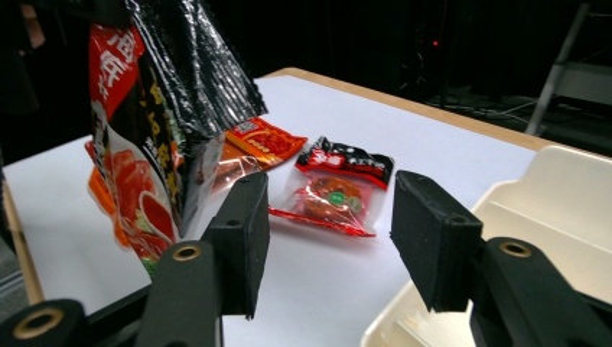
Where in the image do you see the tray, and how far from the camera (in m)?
[547,195], 0.262 m

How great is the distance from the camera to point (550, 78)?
4.548ft

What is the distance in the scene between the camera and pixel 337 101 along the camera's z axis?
21.91 inches

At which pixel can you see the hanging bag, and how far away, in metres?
(143, 109), 0.183 metres

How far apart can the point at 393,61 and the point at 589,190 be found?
158.6 centimetres

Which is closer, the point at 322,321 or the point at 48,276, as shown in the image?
the point at 322,321

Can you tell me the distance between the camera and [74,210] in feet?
1.221

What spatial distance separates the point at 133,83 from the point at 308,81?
0.489 meters

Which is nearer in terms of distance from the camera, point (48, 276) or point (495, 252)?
point (495, 252)

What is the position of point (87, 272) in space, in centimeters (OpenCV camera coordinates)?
(-20.9, 9.5, 29.9)

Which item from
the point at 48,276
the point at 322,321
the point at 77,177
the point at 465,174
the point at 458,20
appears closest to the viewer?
the point at 322,321

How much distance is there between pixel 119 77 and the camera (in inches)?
7.56

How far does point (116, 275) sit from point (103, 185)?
135 mm

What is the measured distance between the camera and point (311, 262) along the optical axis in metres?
0.289

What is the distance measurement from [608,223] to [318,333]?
235 mm

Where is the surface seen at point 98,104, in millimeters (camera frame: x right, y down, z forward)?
(-140, -47, 212)

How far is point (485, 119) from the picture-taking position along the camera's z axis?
1.774 metres

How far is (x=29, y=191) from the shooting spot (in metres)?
0.407

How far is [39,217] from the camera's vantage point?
1.201 feet
